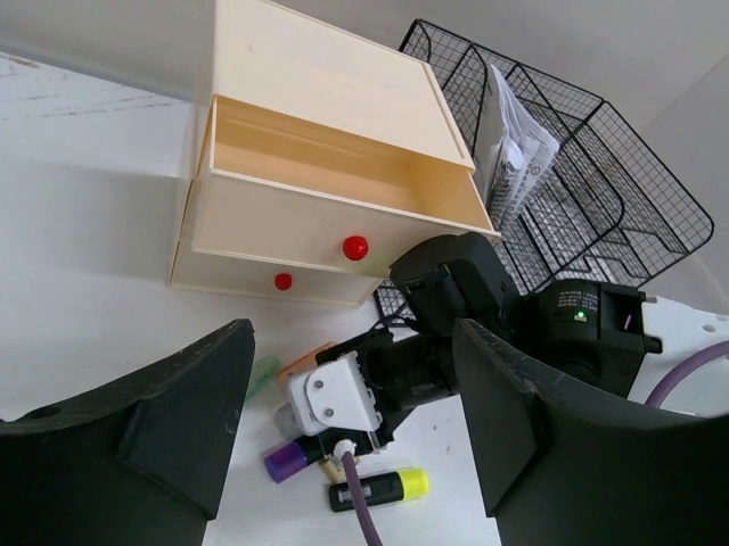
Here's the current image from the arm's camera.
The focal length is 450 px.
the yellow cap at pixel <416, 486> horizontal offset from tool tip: right by 5 cm
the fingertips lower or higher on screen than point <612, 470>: higher
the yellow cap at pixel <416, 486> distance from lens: 44 cm
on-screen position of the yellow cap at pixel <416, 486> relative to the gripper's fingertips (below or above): below
